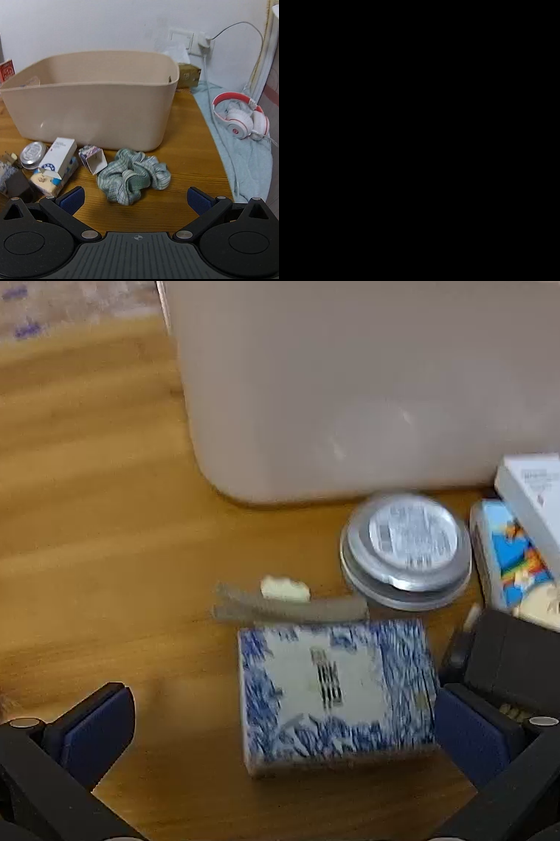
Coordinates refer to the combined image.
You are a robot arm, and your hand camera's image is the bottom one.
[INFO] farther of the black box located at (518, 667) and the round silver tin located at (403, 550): round silver tin
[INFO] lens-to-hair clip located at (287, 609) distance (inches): 8
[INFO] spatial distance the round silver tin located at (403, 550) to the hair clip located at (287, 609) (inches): 2
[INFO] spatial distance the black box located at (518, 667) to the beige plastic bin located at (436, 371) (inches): 4
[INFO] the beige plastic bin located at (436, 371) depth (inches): 7
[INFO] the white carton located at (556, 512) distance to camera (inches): 8
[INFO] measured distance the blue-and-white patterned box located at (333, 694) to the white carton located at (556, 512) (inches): 4
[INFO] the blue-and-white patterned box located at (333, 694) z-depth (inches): 6
